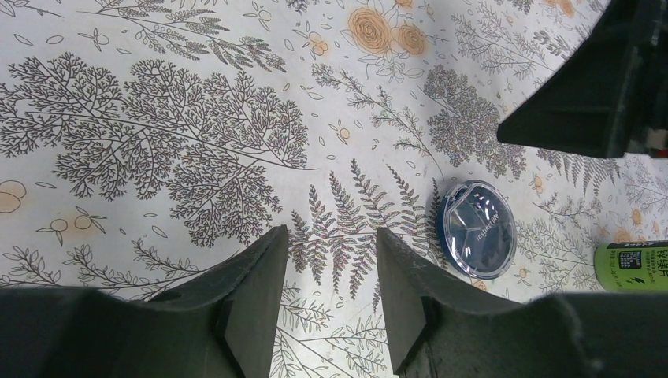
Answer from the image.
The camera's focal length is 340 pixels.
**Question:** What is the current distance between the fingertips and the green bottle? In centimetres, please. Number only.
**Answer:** 32.8

